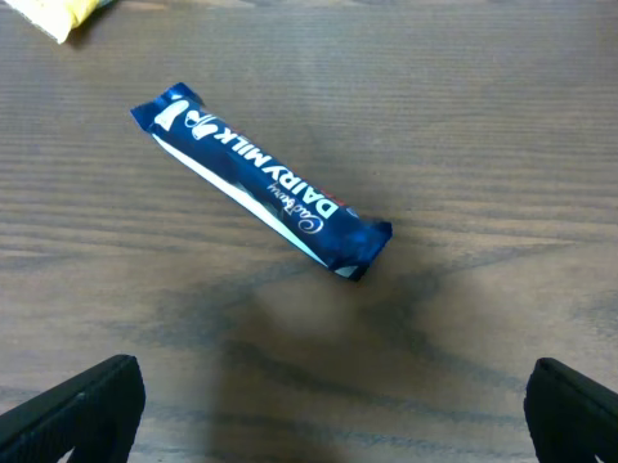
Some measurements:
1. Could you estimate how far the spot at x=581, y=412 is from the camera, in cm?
The range from the camera to the spot at x=581, y=412 is 7.3 centimetres.
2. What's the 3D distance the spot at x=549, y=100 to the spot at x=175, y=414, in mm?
Straight-line distance, the spot at x=549, y=100 to the spot at x=175, y=414: 264 millimetres.
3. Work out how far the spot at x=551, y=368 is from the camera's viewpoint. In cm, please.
In this image, the depth of the spot at x=551, y=368 is roughly 8.4 centimetres.
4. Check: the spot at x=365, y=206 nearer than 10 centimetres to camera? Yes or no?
no
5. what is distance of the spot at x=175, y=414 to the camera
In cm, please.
Along the camera's viewing axis, the spot at x=175, y=414 is 18.3 centimetres out.
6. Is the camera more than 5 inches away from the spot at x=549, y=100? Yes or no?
yes
